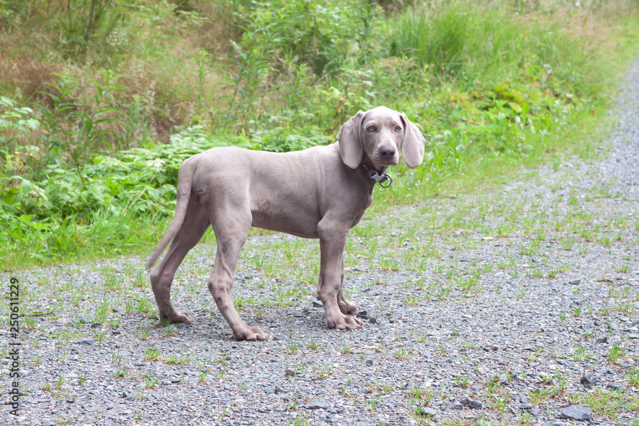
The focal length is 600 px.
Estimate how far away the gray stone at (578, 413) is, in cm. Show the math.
Opposite edges: (562, 409), (591, 415)
True span ≈ 14.5 cm
Span in pixels = √((591 − 562)² + (415 − 409)²) = 30 px
Depth = focal length × true span ÷ span in pixels = 600 × 14.5 ÷ 30 = 290.0 cm
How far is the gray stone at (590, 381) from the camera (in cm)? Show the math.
Opposite edges: (582, 375), (595, 384)
True span ≈ 8.6 cm
Span in pixels = √((595 − 582)² + (384 − 375)²) = 16 px
Depth = focal length × true span ÷ span in pixels = 600 × 8.6 ÷ 16 = 322.5 cm
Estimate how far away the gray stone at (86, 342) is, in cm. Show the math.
Opposite edges: (75, 342), (94, 341)
True span ≈ 11.7 cm
Span in pixels = √((94 − 75)² + (342 − 341)²) = 19 px
Depth = focal length × true span ÷ span in pixels = 600 × 11.7 ÷ 19 = 369.5 cm
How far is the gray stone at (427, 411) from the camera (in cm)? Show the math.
Opposite edges: (418, 411), (436, 411)
True span ≈ 8.7 cm
Span in pixels = 436 − 418 = 18 px
Depth = focal length × true span ÷ span in pixels = 600 × 8.7 ÷ 18 = 290.0 cm
